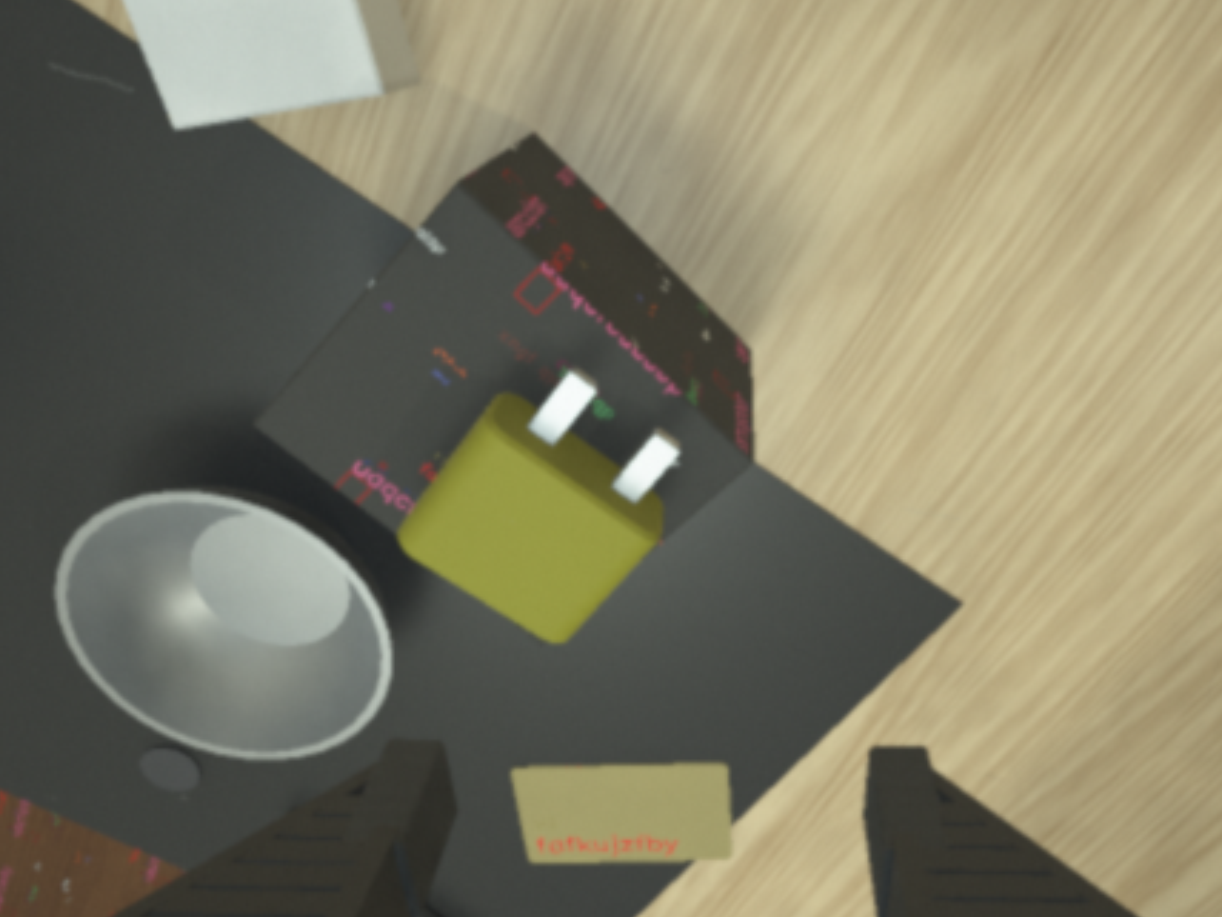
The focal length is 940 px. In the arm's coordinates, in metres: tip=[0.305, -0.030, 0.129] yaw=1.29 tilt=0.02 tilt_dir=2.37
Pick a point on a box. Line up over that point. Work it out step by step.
Box: pixel (515, 327)
Where the gripper would land: (710, 295)
Error right in the image ≈ -0.040 m
Error up in the image ≈ 0.016 m, after correcting for the viewing angle (in raw pixels, the point is below the landing spot)
Image right, in the arm's axes = (cos(yaw), sin(yaw)) = (cos(1.29), sin(1.29)) = (0.277, 0.961)
Image up, in the arm's axes = (-sin(yaw), cos(yaw)) = (-0.961, 0.277)
Move = error right × image right + error up × image up = -0.040 × (0.277, 0.961) + 0.016 × (-0.961, 0.277) = (-0.026, -0.034) m
New position = tip + move = (0.305, -0.030) + (-0.026, -0.034) = (0.279, -0.064) m
Distance to move = √((-0.026)² + (-0.034)²) = 0.043 m
Lined up already (within 0.02 m)? 0.043 ≥ 0.02, so no
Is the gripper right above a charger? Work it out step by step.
Charger: pixel (538, 512)
Where the gripper would land: (710, 295)
Error right in the image ≈ -0.033 m
Error up in the image ≈ -0.018 m
Image right, in the arm's axes = (cos(yaw), sin(yaw)) = (cos(1.29), sin(1.29)) = (0.277, 0.961)
Image up, in the arm's axes = (-sin(yaw), cos(yaw)) = (-0.961, 0.277)
Move = error right × image right + error up × image up = -0.033 × (0.277, 0.961) + (-0.018) × (-0.961, 0.277) = (0.008, -0.037) m
New position = tip + move = (0.305, -0.030) + (0.008, -0.037) = (0.313, -0.067) m
Distance to move = √(0.008² + (-0.037)²) = 0.038 m
Lined up (within 0.02 m)? 0.038 ≥ 0.02, so no
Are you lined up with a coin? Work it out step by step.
Coin: pixel (169, 767)
Where the gripper would land: (710, 295)
Error right in the image ≈ -0.216 m
Error up in the image ≈ -0.188 m
Image right, in the arm's axes = (cos(yaw), sin(yaw)) = (cos(1.29), sin(1.29)) = (0.277, 0.961)
Image up, in the arm's axes = (-sin(yaw), cos(yaw)) = (-0.961, 0.277)
Move = error right × image right + error up × image up = -0.216 × (0.277, 0.961) + (-0.188) × (-0.961, 0.277) = (0.121, -0.260) m
New position = tip + move = (0.305, -0.030) + (0.121, -0.260) = (0.426, -0.290) m
Distance to move = √(0.121² + (-0.260)²) = 0.287 m
Lined up (within 0.02 m)? 0.287 ≥ 0.02, so no
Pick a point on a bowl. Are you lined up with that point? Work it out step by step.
Bowl: pixel (226, 621)
Where the gripper would land: (710, 295)
Error right in the image ≈ -0.173 m
Error up in the image ≈ -0.117 m
Image right, in the arm's axes = (cos(yaw), sin(yaw)) = (cos(1.29), sin(1.29)) = (0.277, 0.961)
Image up, in the arm's axes = (-sin(yaw), cos(yaw)) = (-0.961, 0.277)
Move = error right × image right + error up × image up = -0.173 × (0.277, 0.961) + (-0.117) × (-0.961, 0.277) = (0.065, -0.199) m
New position = tip + move = (0.305, -0.030) + (0.065, -0.199) = (0.370, -0.229) m
Distance to move = √(0.065² + (-0.199)²) = 0.209 m
Lined up (within 0.02 m)? 0.209 ≥ 0.02, so no
